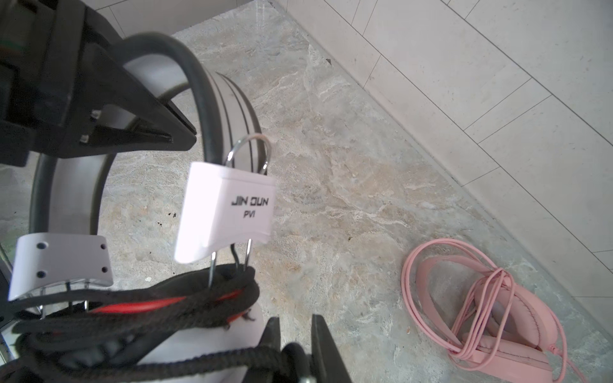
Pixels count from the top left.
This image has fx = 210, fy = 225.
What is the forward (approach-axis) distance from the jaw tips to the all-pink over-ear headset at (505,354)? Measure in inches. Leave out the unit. 4.7
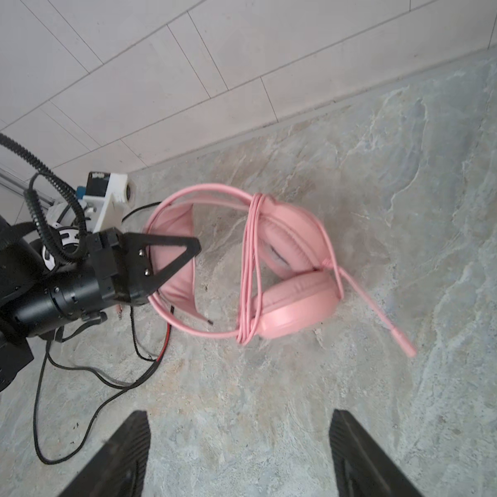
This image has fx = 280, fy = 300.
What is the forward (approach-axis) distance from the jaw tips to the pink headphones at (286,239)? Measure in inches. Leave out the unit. 8.6
